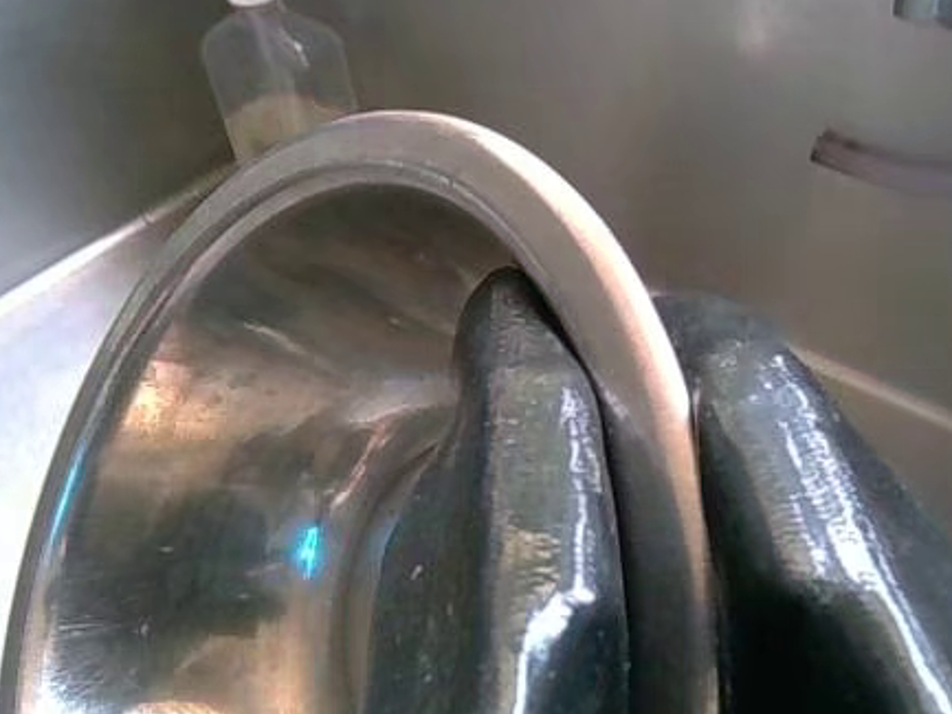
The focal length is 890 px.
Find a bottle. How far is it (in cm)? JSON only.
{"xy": [278, 71], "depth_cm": 45.9}
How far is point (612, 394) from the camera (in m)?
0.07
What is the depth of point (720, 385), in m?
0.07
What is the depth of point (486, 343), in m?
0.08
